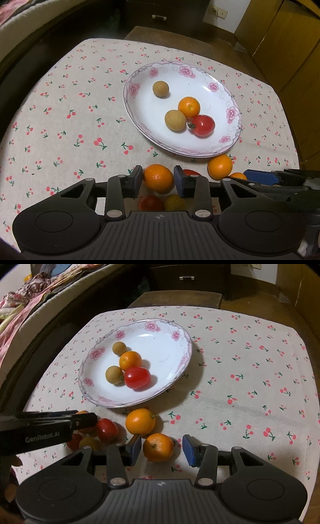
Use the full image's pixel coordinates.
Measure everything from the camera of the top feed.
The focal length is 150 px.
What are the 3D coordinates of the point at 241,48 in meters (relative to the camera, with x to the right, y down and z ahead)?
(0.723, -0.745, 1.002)

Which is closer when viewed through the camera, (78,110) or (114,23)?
(78,110)

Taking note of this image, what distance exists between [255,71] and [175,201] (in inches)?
43.80

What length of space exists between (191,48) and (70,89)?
35.0cm

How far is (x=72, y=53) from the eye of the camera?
0.272 metres

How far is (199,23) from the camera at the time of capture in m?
0.759

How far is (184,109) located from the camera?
0.203 metres

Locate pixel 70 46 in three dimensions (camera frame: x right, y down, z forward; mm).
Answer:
(-284, -283, 359)

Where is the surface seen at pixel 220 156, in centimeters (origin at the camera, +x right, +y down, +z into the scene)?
(8.2, 2.9, 18.3)

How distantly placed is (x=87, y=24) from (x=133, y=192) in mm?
635

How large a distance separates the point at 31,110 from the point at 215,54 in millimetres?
1149

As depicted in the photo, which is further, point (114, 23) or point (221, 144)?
point (114, 23)

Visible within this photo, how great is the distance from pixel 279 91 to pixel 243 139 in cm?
72.8

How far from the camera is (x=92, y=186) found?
0.281ft

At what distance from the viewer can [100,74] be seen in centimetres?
25.0

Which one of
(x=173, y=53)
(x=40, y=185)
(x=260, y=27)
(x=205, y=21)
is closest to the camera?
(x=40, y=185)

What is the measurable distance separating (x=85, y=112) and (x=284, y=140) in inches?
16.18

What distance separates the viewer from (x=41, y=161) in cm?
15.3

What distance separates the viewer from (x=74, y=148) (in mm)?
175

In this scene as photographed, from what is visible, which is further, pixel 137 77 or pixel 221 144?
pixel 137 77

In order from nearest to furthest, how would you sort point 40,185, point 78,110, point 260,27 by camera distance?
point 40,185 → point 78,110 → point 260,27

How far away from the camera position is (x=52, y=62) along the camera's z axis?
0.925ft

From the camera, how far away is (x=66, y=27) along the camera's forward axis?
30.0 centimetres
